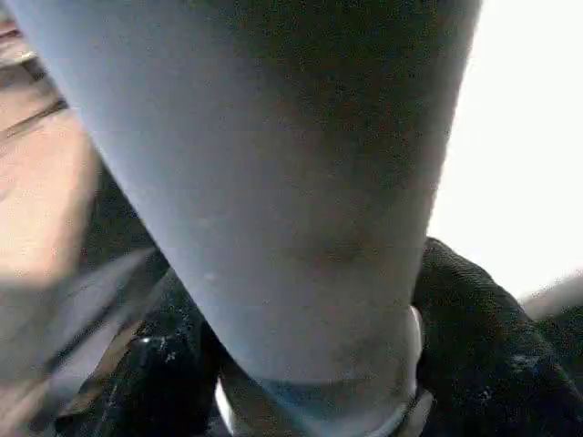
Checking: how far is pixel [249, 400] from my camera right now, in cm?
8.5 cm
